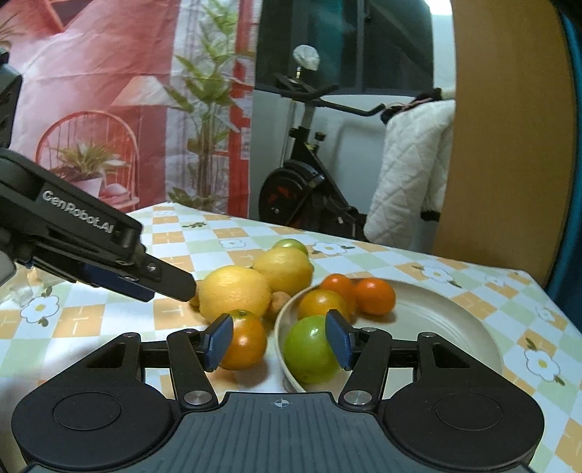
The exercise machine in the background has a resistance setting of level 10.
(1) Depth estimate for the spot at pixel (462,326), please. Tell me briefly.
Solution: 212 millimetres or so.
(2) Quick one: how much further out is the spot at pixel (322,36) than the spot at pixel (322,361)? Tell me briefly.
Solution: Looks like 1263 millimetres.
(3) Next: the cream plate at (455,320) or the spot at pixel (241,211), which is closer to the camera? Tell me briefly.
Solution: Looks like the cream plate at (455,320).
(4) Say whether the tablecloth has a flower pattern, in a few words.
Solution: Yes, it has flowers.
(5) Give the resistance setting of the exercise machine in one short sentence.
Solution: The exercise machine's resistance setting is level 10.
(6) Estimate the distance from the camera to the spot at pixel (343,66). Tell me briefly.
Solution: Its depth is about 1382 millimetres.
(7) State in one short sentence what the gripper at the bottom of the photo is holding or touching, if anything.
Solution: The gripper's fingers are open around a round green fruit, but it doesn't clearly appear to be holding it.
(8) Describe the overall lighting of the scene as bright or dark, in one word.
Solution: Bright
